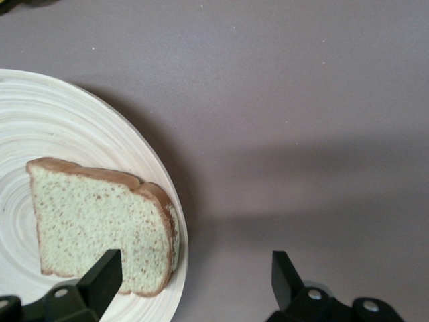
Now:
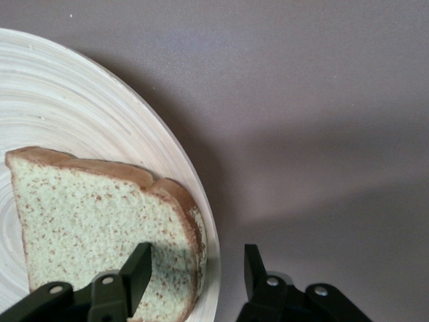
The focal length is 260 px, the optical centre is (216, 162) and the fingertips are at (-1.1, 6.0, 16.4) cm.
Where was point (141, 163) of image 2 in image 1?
[130, 170]
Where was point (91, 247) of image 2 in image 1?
[91, 235]
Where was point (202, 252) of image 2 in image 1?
[174, 236]
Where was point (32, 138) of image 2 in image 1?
[46, 150]
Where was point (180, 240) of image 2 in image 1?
[159, 227]
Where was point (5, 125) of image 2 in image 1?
[25, 139]
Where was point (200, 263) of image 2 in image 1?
[173, 245]
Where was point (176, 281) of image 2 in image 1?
[156, 258]
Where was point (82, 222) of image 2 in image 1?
[85, 215]
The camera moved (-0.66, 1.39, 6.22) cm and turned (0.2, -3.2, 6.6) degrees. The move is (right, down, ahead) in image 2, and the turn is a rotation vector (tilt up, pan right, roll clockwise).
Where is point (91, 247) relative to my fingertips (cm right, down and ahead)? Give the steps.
Same point in image 1: (91, 235)
Lens distortion: small
With the camera's turn undone = (91, 235) rotated by (-0.2, 3.2, -6.6) degrees = (117, 247)
Parallax in x = 117 - 91 = 26 px
Pixels from centre = 117 - 216 = -99 px
Depth = (focal length * move right - pixels from centre * move ahead) / parallax = (260 * (-0.66) - (-99) * 6.22) / 26 = (-171.6 - (-615.78)) / 26 = 444.18 / 26 = 17.1 cm
Right of the camera = (x - centre x) * depth / focal length = (91 - 216) * 17.1 / 260 = -8.2 cm
Down from the camera = (y - centre y) * depth / focal length = (247 - 162) * 17.1 / 260 = 5.6 cm
From the fingertips = (right, down, depth) - fingertips = (-8.2, 5.6, 17.1) - (-1.1, 6.0, 16.4) = (-7.1, -0.4, 0.7) cm
If I closed now, would that point be between the fingertips? no
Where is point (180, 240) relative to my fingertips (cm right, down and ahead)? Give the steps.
Same point in image 1: (159, 227)
Lens distortion: small
With the camera's turn undone = (159, 227) rotated by (-0.2, 3.2, -6.6) degrees = (182, 233)
Parallax in y = 233 - 240 = -7 px, too small to triangulate
Depth by eye ≈ 14.9 cm
Right of the camera = (x - centre x) * depth / focal length = (180 - 216) * 14.9 / 260 = -2.1 cm
Down from the camera = (y - centre y) * depth / focal length = (240 - 162) * 14.9 / 260 = 4.5 cm
From the fingertips = (right, down, depth) - fingertips = (-2.1, 4.5, 14.9) - (-1.1, 6.0, 16.4) = (-1.0, -1.5, -1.5) cm
If I closed now, would that point be between the fingertips? maybe
